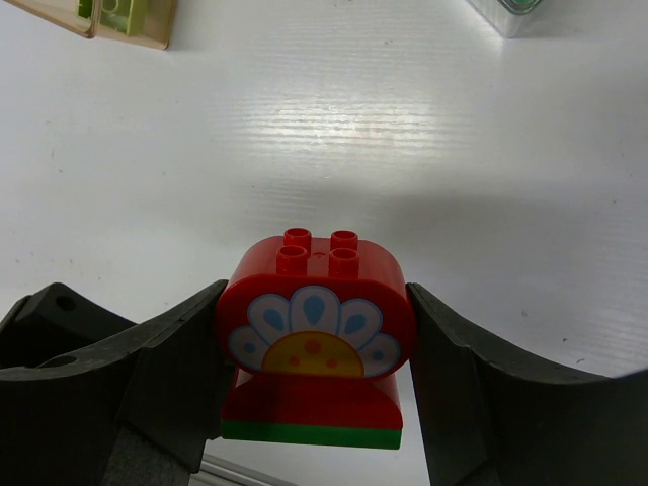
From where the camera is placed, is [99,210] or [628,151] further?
[99,210]

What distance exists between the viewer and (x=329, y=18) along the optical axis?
23.7 cm

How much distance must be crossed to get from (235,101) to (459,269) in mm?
186

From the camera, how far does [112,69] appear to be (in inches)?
11.76

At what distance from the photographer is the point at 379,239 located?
262 mm

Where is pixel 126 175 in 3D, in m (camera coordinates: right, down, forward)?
(-0.168, -0.052, 0.320)

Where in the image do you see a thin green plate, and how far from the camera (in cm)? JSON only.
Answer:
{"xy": [308, 435], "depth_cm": 13.1}

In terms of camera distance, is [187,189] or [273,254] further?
[187,189]

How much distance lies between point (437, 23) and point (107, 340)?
221 millimetres

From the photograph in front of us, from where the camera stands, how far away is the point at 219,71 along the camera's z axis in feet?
0.885

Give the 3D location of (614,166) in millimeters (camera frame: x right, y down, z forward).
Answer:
(149, -39, 208)

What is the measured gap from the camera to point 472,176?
9.16 inches

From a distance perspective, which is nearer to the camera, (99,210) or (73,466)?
(73,466)

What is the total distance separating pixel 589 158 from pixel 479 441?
0.196 m

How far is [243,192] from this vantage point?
28.7 centimetres

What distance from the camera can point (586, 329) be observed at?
0.232 meters

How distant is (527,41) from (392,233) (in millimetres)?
129

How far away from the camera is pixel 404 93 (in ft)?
0.766
